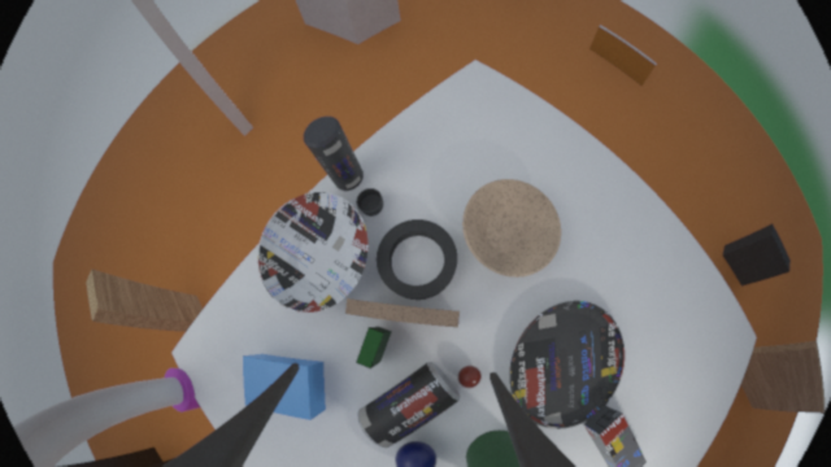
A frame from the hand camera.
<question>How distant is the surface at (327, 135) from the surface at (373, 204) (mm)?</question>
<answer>139</answer>
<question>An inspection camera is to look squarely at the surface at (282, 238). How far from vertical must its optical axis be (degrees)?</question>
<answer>45</answer>
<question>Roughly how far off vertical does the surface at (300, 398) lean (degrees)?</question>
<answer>90</answer>
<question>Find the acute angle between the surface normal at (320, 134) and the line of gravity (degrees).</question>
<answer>1</answer>
